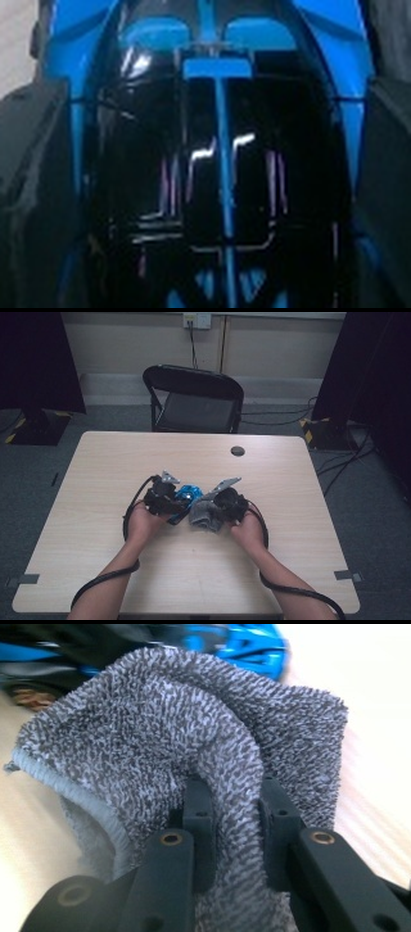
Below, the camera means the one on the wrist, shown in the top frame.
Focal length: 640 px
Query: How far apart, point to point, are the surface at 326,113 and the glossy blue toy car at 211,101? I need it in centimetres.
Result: 1.8 cm
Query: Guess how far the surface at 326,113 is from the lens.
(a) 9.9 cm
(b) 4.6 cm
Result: a
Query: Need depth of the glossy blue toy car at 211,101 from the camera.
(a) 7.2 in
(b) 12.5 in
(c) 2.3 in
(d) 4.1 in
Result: d
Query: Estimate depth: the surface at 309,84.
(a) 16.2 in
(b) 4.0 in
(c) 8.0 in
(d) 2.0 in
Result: b
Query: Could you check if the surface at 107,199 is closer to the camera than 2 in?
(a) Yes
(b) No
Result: b
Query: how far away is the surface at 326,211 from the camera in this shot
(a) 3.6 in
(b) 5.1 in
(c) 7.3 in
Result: a
